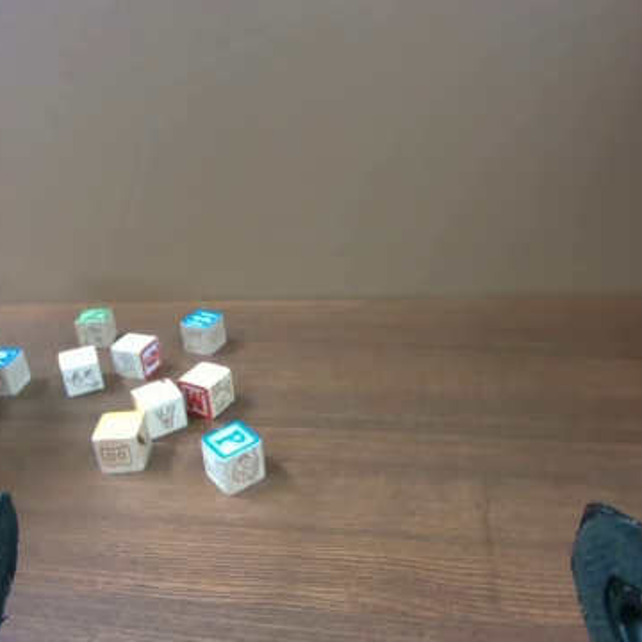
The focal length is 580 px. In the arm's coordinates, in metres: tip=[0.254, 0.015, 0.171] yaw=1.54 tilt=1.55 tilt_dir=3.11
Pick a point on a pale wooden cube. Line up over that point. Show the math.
Pale wooden cube: at (120, 437)
Where the gripper would land: below the image
Offset right in the image ≈ -0.129 m
Offset up in the image ≈ 0.243 m
Image right, in the arm's axes = (cos(yaw), sin(yaw)) = (cos(1.54), sin(1.54)) = (0.031, 1.000)
Image up, in the arm's axes = (-sin(yaw), cos(yaw)) = (-1.000, 0.031)
Move = offset right × image right + offset up × image up = -0.129 × (0.031, 1.000) + 0.243 × (-1.000, 0.031) = (-0.247, -0.121) m
Goal = tip + move = (0.254, 0.015) + (-0.247, -0.121) = (0.007, -0.106) m
Distance to move = √((-0.247)² + (-0.121)²) = 0.275 m
Already lined up (within 0.02 m)? 0.275 ≥ 0.02, so no
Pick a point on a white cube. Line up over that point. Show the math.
White cube: at (156, 398)
Where the gripper would land: below the image
Offset right in the image ≈ -0.114 m
Offset up in the image ≈ 0.287 m
Image right, in the arm's axes = (cos(yaw), sin(yaw)) = (cos(1.54), sin(1.54)) = (0.031, 1.000)
Image up, in the arm's axes = (-sin(yaw), cos(yaw)) = (-1.000, 0.031)
Move = offset right × image right + offset up × image up = -0.114 × (0.031, 1.000) + 0.287 × (-1.000, 0.031) = (-0.291, -0.105) m
Goal = tip + move = (0.254, 0.015) + (-0.291, -0.105) = (-0.037, -0.090) m
Distance to move = √((-0.291)² + (-0.105)²) = 0.309 m
Already lined up (within 0.02 m)? 0.309 ≥ 0.02, so no
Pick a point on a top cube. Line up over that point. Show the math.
Top cube: at (204, 327)
Where the gripper would land: below the image
Offset right in the image ≈ -0.095 m
Offset up in the image ≈ 0.403 m
Image right, in the arm's axes = (cos(yaw), sin(yaw)) = (cos(1.54), sin(1.54)) = (0.031, 1.000)
Image up, in the arm's axes = (-sin(yaw), cos(yaw)) = (-1.000, 0.031)
Move = offset right × image right + offset up × image up = -0.095 × (0.031, 1.000) + 0.403 × (-1.000, 0.031) = (-0.406, -0.083) m
Goal = tip + move = (0.254, 0.015) + (-0.406, -0.083) = (-0.152, -0.068) m
Distance to move = √((-0.406)² + (-0.083)²) = 0.414 m
Already lined up (within 0.02 m)? 0.414 ≥ 0.02, so no
